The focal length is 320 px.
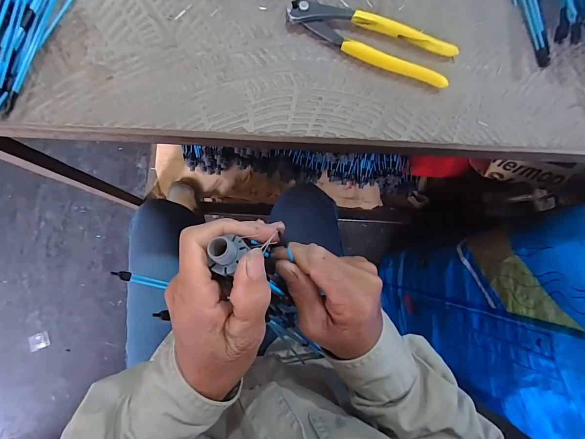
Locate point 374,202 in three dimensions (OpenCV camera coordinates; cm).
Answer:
(23.2, -5.0, 91.5)

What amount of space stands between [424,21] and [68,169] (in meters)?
0.585

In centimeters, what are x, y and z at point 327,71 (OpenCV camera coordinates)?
(3.4, -14.4, 31.0)

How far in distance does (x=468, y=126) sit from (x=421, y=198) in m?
0.638

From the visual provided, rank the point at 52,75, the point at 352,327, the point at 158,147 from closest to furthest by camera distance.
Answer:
the point at 352,327
the point at 52,75
the point at 158,147

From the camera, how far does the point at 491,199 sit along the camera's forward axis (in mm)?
831

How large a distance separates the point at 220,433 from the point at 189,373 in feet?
0.397

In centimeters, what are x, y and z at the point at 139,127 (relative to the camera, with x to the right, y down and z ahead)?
(-14.2, -8.6, 29.0)

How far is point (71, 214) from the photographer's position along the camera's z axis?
994 millimetres

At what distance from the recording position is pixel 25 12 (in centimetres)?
28.2

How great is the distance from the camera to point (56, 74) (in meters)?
0.290

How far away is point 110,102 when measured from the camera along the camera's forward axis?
28.9 centimetres

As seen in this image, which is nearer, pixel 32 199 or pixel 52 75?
pixel 52 75

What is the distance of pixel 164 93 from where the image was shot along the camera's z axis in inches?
11.57

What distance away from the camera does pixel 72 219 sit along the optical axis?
39.00 inches

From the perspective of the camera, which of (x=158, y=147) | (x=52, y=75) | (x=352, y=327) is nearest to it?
(x=352, y=327)

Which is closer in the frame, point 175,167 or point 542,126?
point 542,126

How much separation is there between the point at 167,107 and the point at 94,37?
10.3 centimetres

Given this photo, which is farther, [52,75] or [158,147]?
[158,147]

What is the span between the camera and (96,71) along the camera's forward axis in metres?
0.293

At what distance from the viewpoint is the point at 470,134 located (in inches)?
12.18

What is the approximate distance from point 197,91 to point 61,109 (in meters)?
0.125

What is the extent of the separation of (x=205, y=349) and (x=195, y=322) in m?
0.018
